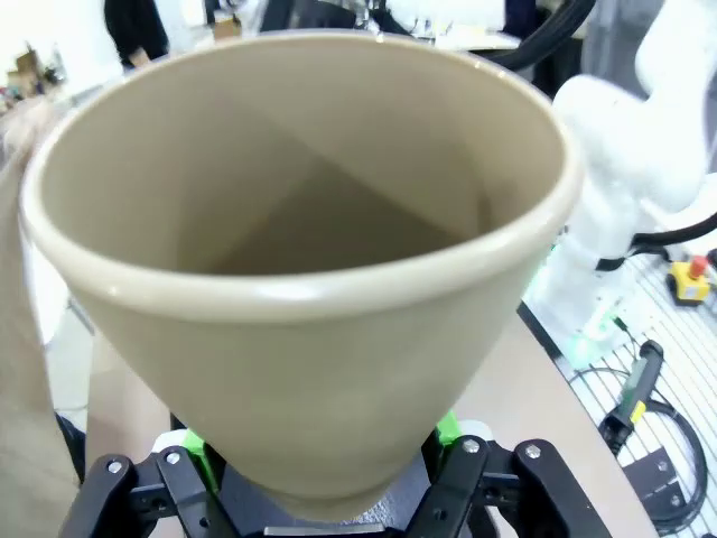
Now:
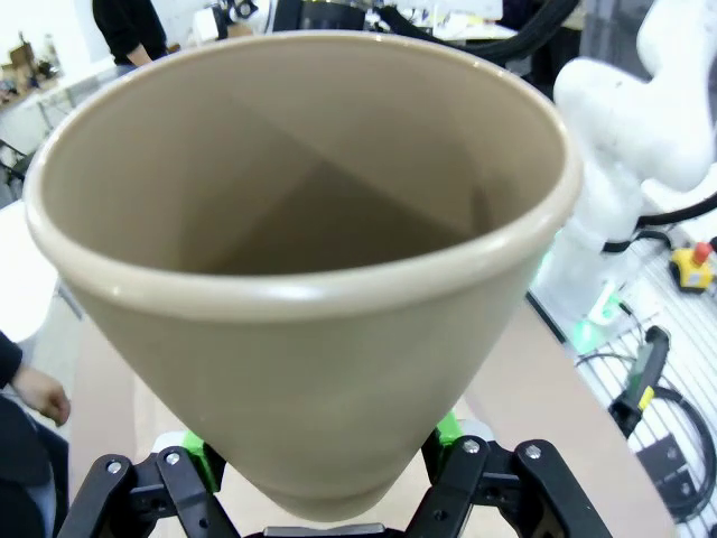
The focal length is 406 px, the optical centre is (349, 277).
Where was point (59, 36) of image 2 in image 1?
[64, 43]
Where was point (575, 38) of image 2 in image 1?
[577, 52]
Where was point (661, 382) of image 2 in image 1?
[654, 396]
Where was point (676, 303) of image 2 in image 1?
[670, 316]
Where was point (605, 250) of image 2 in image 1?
[600, 267]
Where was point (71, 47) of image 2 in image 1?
[77, 54]
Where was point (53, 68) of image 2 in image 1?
[58, 75]
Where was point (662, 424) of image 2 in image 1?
[654, 437]
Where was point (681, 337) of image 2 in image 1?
[675, 351]
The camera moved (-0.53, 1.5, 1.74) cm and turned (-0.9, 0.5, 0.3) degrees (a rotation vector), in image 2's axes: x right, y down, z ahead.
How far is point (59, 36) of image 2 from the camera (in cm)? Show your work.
Same point in image 1: (64, 43)
Lens distortion: too large to triangulate
Depth ≈ 225.9 cm
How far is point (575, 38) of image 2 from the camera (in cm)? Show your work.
Same point in image 1: (577, 52)
Lens distortion: too large to triangulate
Depth ≈ 193.3 cm
